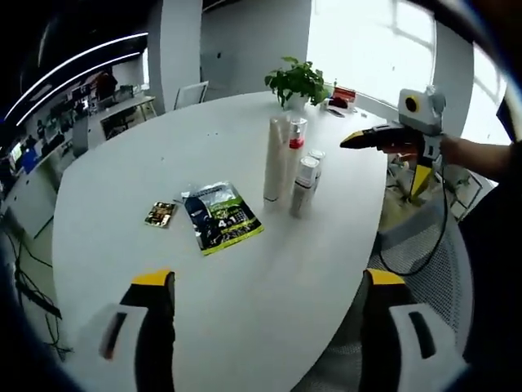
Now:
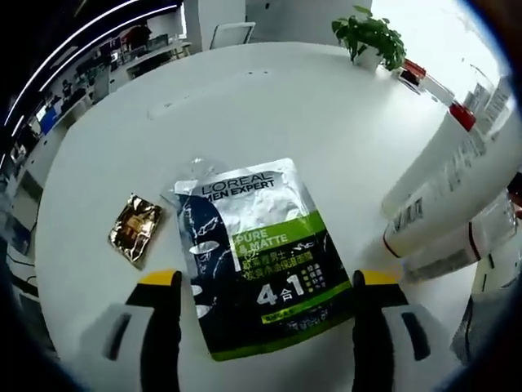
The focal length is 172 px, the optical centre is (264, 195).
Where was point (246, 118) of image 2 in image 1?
[208, 164]
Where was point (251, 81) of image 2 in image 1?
[209, 140]
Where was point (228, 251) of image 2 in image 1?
[207, 212]
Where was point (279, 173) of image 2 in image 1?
[224, 185]
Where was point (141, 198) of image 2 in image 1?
[162, 203]
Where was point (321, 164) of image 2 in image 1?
[244, 179]
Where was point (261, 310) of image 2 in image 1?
[221, 229]
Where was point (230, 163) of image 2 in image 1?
[203, 184]
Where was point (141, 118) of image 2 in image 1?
[145, 166]
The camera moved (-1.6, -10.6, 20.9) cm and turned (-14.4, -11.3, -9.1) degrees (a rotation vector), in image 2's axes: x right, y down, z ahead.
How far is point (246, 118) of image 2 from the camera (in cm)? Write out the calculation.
Same point in image 1: (208, 164)
Lens distortion: small
Without the rotation = (208, 164) rotated by (14.4, 11.3, 9.1) degrees = (250, 112)
Parallax in y = 112 - 118 = -6 px, too small to triangulate
Depth by eye: about 22.1 cm
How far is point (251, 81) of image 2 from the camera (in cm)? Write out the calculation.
Same point in image 1: (209, 140)
Lens distortion: too large to triangulate
Depth by eye: about 30.4 cm
